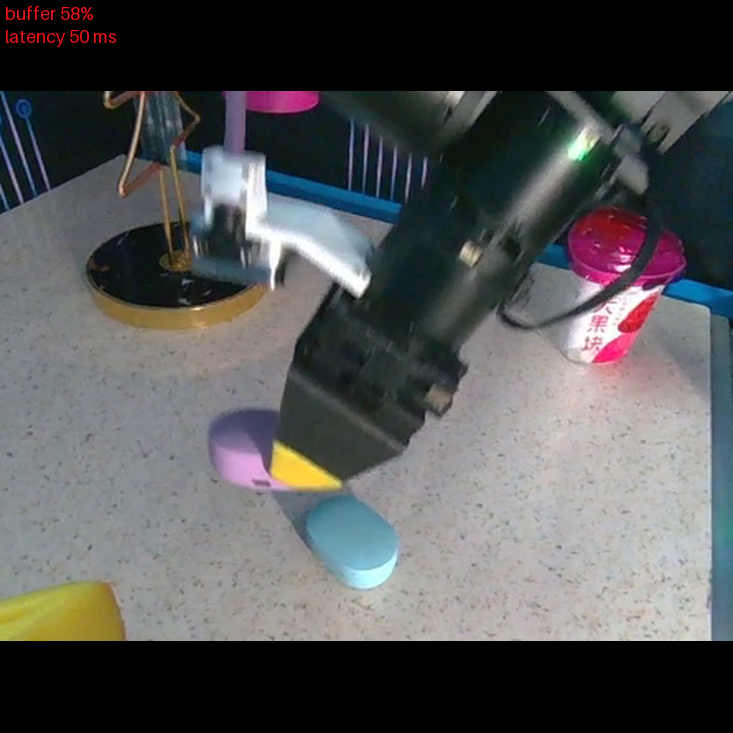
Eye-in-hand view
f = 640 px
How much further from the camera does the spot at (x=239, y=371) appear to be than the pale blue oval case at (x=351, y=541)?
It's 5.8 inches farther away.
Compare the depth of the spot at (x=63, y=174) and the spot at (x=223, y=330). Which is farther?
The spot at (x=63, y=174).
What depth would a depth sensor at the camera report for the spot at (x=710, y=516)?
That's 16.4 inches.
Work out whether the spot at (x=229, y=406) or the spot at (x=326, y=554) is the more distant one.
The spot at (x=229, y=406) is further away.
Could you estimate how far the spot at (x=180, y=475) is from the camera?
Its depth is about 17.0 inches.
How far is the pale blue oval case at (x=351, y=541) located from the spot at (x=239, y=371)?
I get 7.8 inches.
